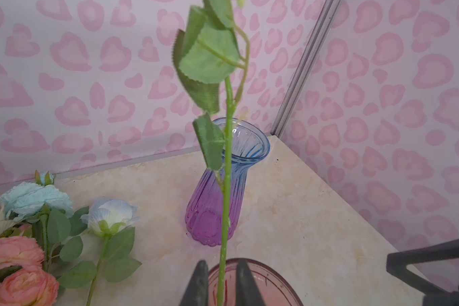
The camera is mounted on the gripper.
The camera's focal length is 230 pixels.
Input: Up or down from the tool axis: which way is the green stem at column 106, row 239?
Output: down
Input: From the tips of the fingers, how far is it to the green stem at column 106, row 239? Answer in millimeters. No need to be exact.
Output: approximately 353 millimetres
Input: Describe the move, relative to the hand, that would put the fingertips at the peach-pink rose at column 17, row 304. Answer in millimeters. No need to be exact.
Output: 225 millimetres to the left, 175 millimetres down and 91 millimetres forward
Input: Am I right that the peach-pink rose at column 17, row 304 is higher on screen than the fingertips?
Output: no
